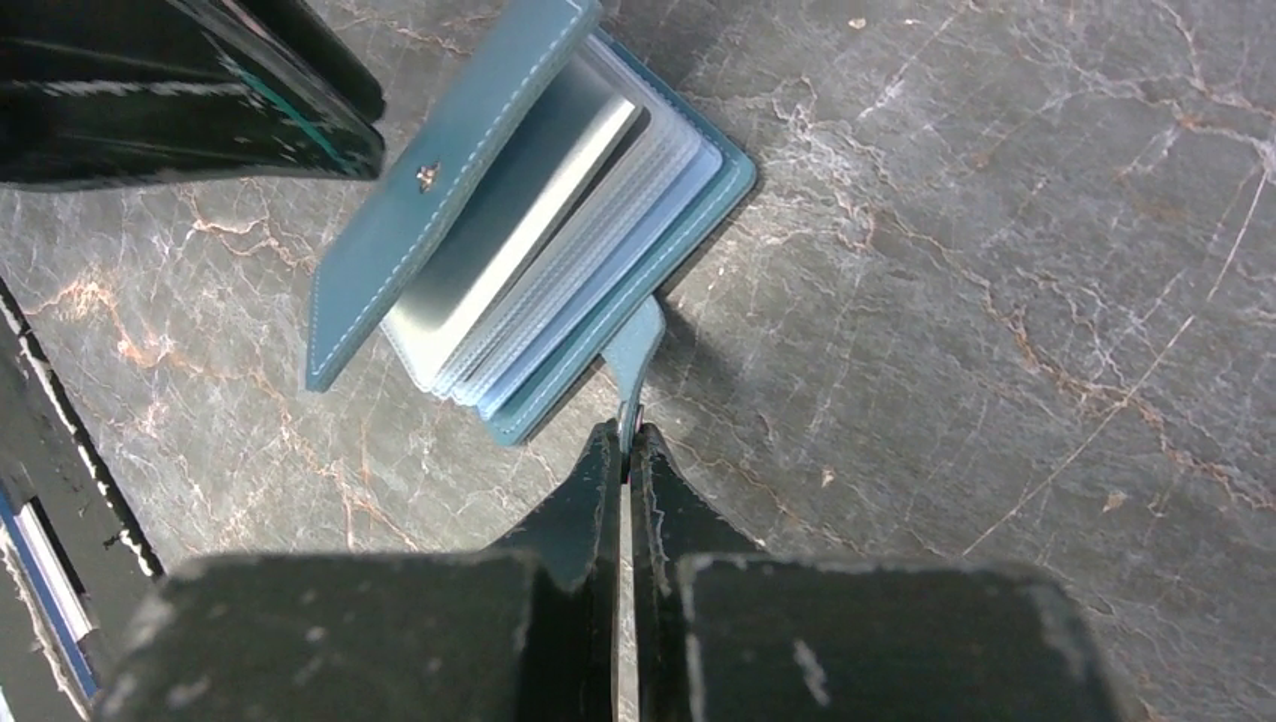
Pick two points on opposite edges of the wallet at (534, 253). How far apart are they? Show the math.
True span ≈ 7.7 cm
Opposite edges: (400, 157), (657, 342)
Span in the image = √((657 - 400)² + (342 - 157)²) = 317 px
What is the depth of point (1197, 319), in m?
0.129
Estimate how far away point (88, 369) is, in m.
0.276
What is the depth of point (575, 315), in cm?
16.6
